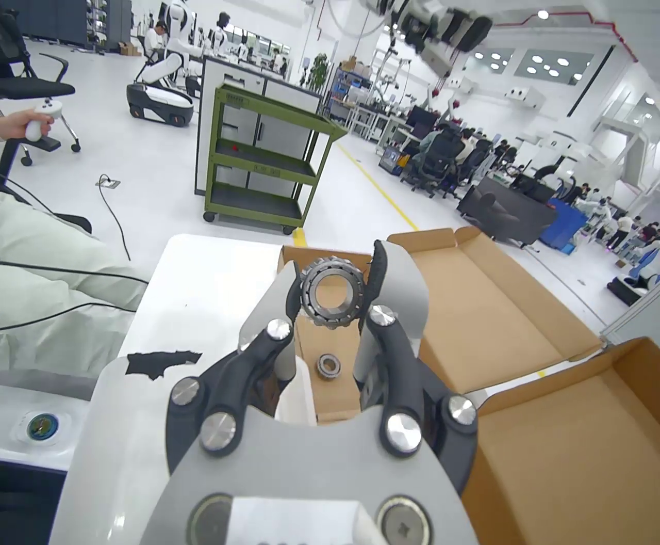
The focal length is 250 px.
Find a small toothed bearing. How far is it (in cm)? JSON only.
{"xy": [337, 317], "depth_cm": 11.9}
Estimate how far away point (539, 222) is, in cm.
281.6
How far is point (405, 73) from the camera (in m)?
5.31
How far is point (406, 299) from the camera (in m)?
0.10
